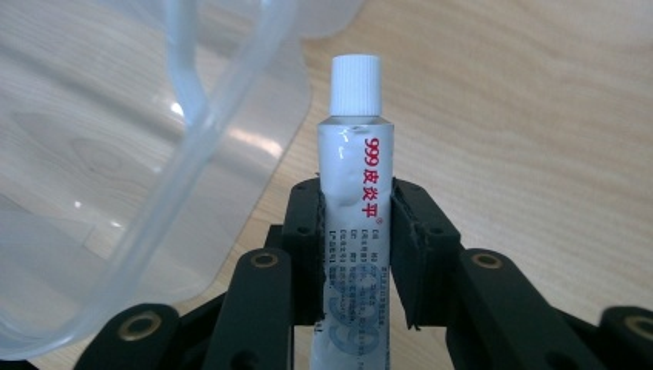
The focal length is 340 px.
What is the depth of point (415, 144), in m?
0.216
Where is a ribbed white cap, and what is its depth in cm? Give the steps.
Position in the image: (356, 68)
Edge pixels: (355, 54), (355, 114)
Size in the image = 114 − 54 = 60 px
Actual size ≈ 1.7 cm
Distance = focal length × actual size / size in the image = 340 × 1.7 / 60 = 9.6 cm
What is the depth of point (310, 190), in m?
0.097
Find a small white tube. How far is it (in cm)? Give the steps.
Position in the image: (354, 141)
Edge pixels: (325, 212), (390, 213)
Size in the image = √((390 − 325)² + (213 − 212)²) = 65 px
Actual size ≈ 1.8 cm
Distance = focal length × actual size / size in the image = 340 × 1.8 / 65 = 9.4 cm
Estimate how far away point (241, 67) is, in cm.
23.9
